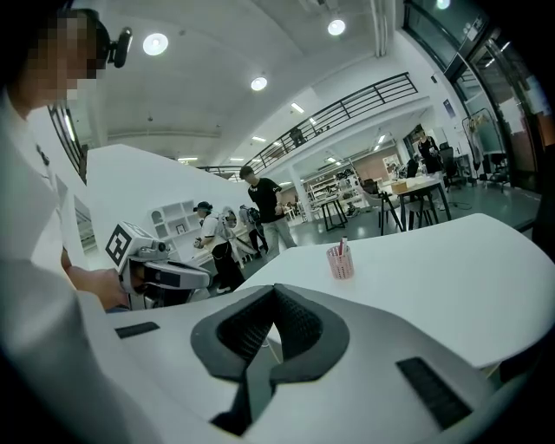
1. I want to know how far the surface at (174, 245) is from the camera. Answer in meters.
2.10
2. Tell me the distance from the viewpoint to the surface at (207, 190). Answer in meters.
3.07
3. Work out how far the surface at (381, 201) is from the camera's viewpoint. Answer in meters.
1.64
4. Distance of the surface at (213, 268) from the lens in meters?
2.73
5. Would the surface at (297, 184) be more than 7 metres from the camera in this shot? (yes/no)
No
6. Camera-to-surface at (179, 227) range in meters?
2.36
